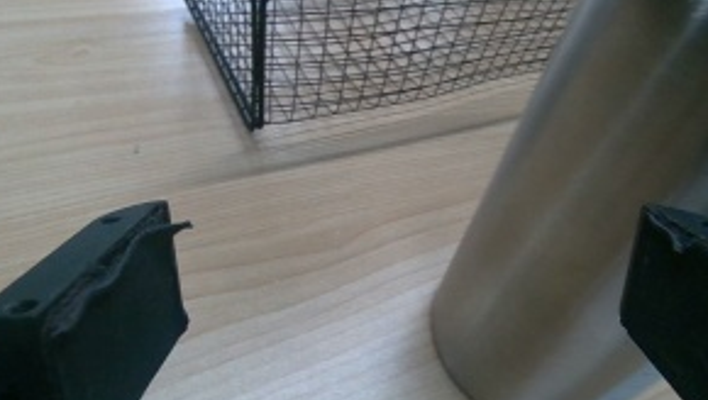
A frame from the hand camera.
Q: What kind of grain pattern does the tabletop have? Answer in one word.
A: Wood
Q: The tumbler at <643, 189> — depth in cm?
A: 11.6 centimetres
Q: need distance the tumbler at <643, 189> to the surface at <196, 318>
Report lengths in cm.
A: 16.7 centimetres
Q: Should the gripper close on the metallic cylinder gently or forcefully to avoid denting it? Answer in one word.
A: Gently
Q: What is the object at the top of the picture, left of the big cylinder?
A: A black wire mesh basket
